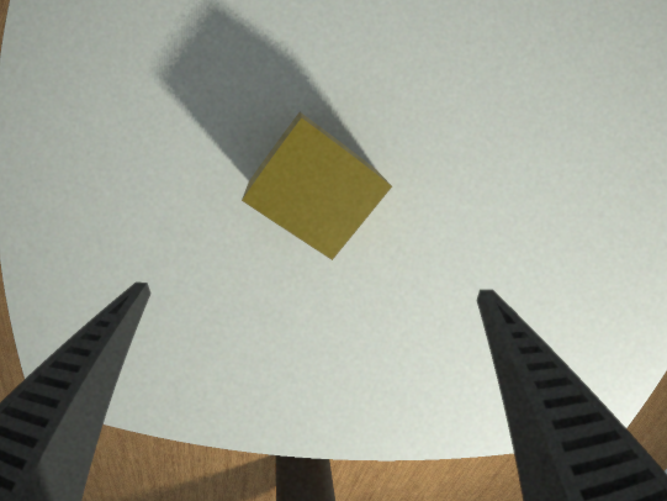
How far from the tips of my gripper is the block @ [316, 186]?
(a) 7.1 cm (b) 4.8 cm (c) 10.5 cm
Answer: a
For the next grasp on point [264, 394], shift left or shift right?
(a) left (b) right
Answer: a
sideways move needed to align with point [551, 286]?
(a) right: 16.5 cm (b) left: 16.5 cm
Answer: a
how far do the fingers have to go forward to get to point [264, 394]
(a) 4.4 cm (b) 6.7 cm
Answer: b
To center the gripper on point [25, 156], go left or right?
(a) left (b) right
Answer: a
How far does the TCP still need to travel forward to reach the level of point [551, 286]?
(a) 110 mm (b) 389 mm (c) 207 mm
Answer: a
